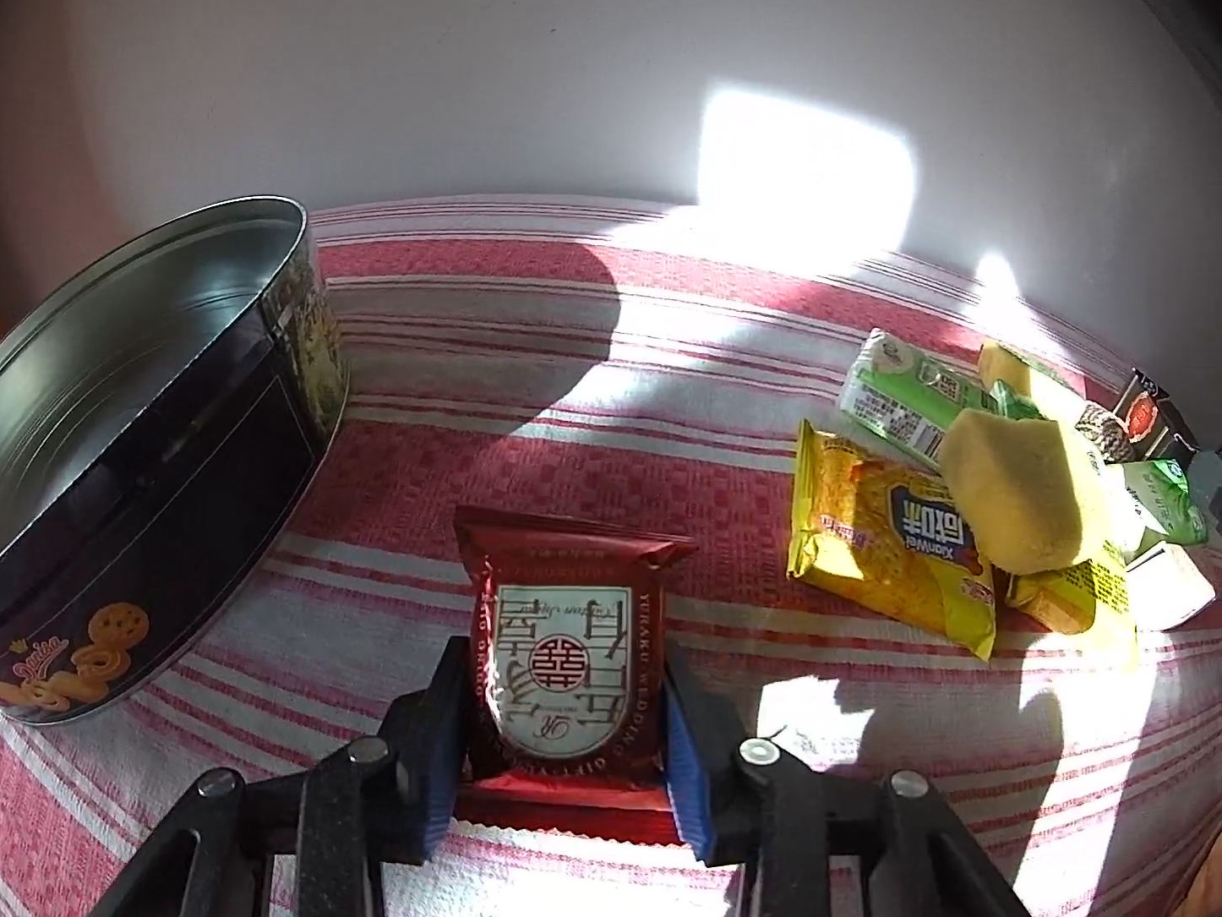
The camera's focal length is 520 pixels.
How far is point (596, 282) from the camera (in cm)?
24.8
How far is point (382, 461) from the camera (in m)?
0.172
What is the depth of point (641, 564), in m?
0.107
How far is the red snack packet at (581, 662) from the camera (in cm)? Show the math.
True size ≈ 3.8 cm
Opposite edges: (472, 647), (661, 673)
Size in the image = √((661 - 472)² + (673 - 647)²) = 191 px
Distance = focal length · true size / size in the image = 520 · 3.8 / 191 = 10.3 cm
